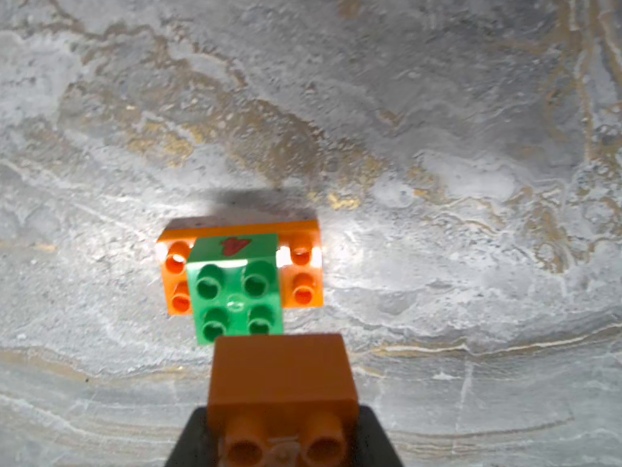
Q: I want to know the distance between the gripper fingertips and the green brick. [inches] No need to be exact. Tell me briefly.
A: Straight-line range from the fingertips to the green brick: 2 inches.
